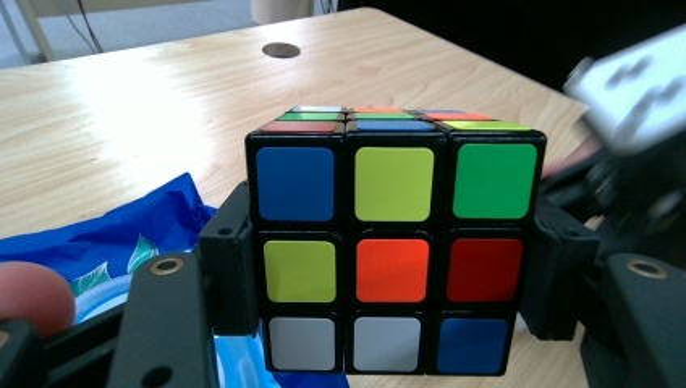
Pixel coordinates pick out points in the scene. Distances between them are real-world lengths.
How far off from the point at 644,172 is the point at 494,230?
103mm

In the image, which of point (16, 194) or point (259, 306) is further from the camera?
point (16, 194)

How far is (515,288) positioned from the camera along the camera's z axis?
0.074 metres

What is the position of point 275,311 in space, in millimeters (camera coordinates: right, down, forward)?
(-15, 26, 78)

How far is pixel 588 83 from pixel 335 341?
0.473 feet

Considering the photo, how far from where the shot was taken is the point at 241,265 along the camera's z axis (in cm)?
6.9

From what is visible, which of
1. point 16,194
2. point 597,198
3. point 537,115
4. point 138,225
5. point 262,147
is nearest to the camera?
point 262,147

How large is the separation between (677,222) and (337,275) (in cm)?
14.9

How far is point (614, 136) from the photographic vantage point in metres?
0.128

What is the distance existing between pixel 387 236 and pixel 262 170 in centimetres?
2.8

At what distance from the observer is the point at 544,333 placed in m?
0.071

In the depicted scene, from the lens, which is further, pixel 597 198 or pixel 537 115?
pixel 537 115

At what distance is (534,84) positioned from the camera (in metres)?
0.467

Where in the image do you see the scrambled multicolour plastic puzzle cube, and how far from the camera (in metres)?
(392, 243), 0.072 metres

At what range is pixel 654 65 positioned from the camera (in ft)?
0.423

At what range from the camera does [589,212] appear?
17.9 cm

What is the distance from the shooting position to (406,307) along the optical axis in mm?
76

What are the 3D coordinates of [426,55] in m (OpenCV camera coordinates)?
(0.118, -0.196, 0.495)
